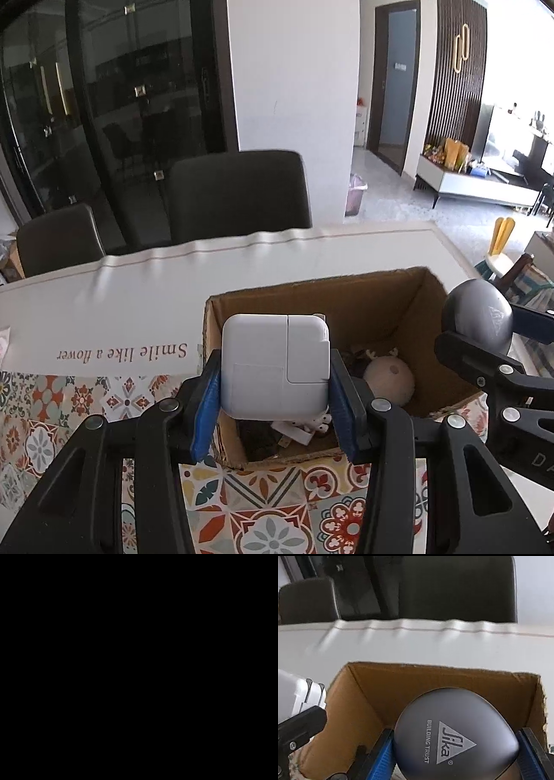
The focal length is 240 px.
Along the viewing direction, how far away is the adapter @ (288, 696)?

14.0 centimeters

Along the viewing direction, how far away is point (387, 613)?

184.8 centimeters

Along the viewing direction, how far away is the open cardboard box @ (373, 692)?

32.1 centimeters

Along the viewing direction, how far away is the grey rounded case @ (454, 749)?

9.2 centimeters

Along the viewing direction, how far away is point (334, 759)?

26.5 centimeters

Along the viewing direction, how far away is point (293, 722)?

12.8 centimeters

